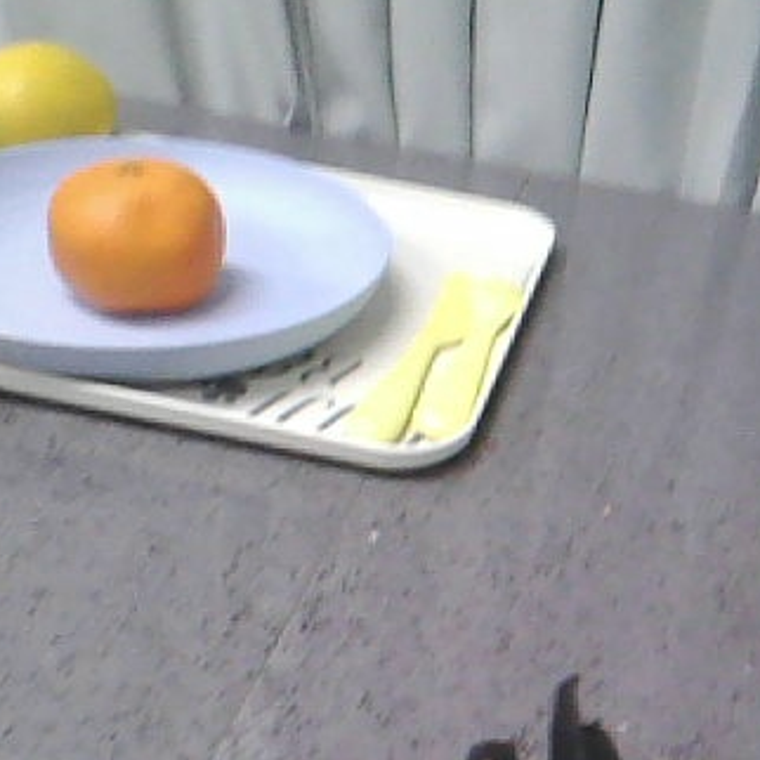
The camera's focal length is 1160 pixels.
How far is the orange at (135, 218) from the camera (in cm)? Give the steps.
Physical span ≈ 6.7 cm
Edges: (135, 156), (135, 312)
Span in pixels = 312 − 156 = 156 px
Depth = focal length × physical span / span in pixels = 1160 × 6.7 / 156 = 49.8 cm
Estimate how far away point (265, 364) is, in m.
0.515
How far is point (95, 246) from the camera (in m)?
0.494
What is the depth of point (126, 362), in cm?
46.7
